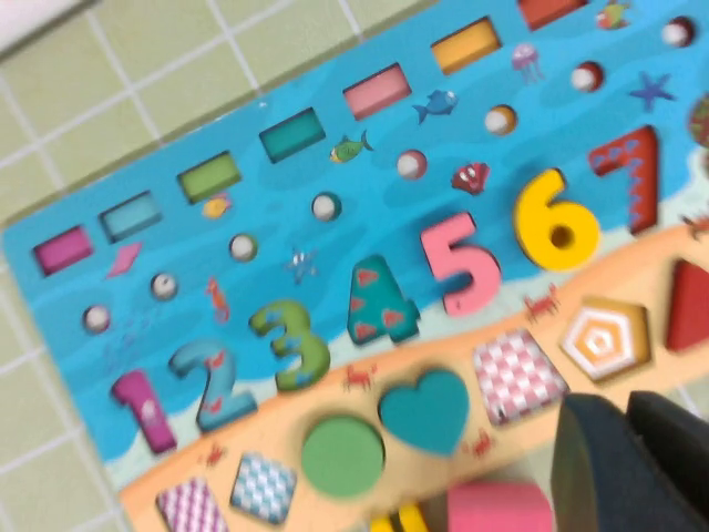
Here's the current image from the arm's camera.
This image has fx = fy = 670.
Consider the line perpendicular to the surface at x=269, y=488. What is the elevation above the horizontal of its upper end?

88 deg

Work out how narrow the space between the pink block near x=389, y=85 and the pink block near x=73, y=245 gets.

4.9 in

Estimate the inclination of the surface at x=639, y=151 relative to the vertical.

87 deg

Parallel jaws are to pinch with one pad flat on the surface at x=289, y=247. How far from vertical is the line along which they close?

2 deg

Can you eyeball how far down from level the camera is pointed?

84 deg

